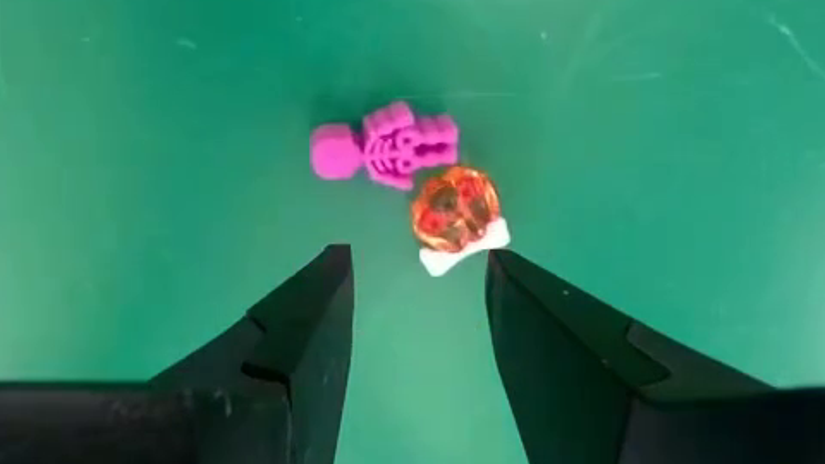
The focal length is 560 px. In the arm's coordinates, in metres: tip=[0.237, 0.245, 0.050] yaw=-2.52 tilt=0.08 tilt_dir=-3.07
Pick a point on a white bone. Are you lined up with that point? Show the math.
White bone: at (463, 251)
Going straight down, the gripper lands at: (411, 222)
Error right in the picture ≈ 0.011 m
Error up in the picture ≈ -0.005 m
Picture right, in the arm's axes = (cos(yaw), sin(yaw)) = (cos(-2.52), sin(-2.52)) = (-0.813, -0.582)
Picture up, in the arm's axes = (-sin(yaw), cos(yaw)) = (0.582, -0.813)
Move = error right × picture right + error up × picture up = 0.011 × (-0.813, -0.582) + (-0.005) × (0.582, -0.813) = (-0.012, -0.002) m
Goal = tip + move = (0.237, 0.245) + (-0.012, -0.002) = (0.225, 0.243) m
Distance to move = √((-0.012)² + (-0.002)²) = 0.012 m
Lined up (within 0.02 m)? 0.012 < 0.02, so yes
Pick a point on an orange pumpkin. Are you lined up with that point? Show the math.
Orange pumpkin: at (454, 205)
Going straight down, the gripper lands at: (411, 222)
Error right in the picture ≈ 0.009 m
Error up in the picture ≈ 0.006 m
Picture right, in the arm's axes = (cos(yaw), sin(yaw)) = (cos(-2.52), sin(-2.52)) = (-0.813, -0.582)
Picture up, in the arm's axes = (-sin(yaw), cos(yaw)) = (0.582, -0.813)
Move = error right × picture right + error up × picture up = 0.009 × (-0.813, -0.582) + 0.006 × (0.582, -0.813) = (-0.004, -0.010) m
Goal = tip + move = (0.237, 0.245) + (-0.004, -0.010) = (0.233, 0.235) m
Distance to move = √((-0.004)² + (-0.010)²) = 0.011 m
Lined up (within 0.02 m)? 0.011 < 0.02, so yes
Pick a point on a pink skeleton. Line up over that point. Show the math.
Pink skeleton: at (382, 146)
Going straight down, the gripper lands at: (411, 222)
Error right in the picture ≈ -0.007 m
Error up in the picture ≈ 0.017 m
Picture right, in the arm's axes = (cos(yaw), sin(yaw)) = (cos(-2.52), sin(-2.52)) = (-0.813, -0.582)
Picture up, in the arm's axes = (-sin(yaw), cos(yaw)) = (0.582, -0.813)
Move = error right × picture right + error up × picture up = -0.007 × (-0.813, -0.582) + 0.017 × (0.582, -0.813) = (0.016, -0.010) m
Goal = tip + move = (0.237, 0.245) + (0.016, -0.010) = (0.253, 0.235) m
Distance to move = √(0.016² + (-0.010)²) = 0.019 m
Lined up already (within 0.02 m)? 0.019 < 0.02, so yes
